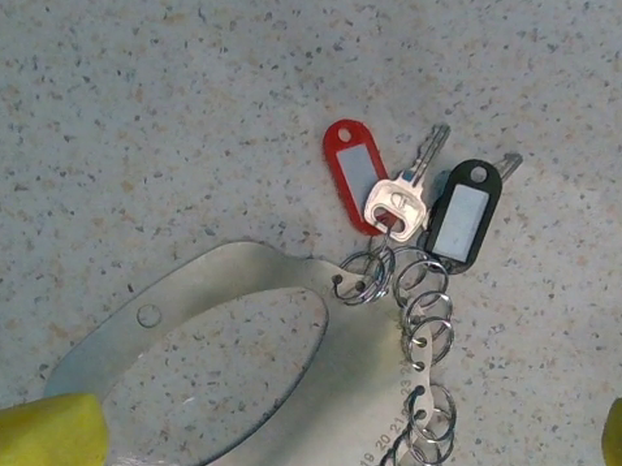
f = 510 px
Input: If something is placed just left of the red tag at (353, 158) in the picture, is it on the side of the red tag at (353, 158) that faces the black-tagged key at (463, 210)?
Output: no
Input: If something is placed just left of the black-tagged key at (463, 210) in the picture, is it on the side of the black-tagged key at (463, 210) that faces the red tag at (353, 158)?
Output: yes
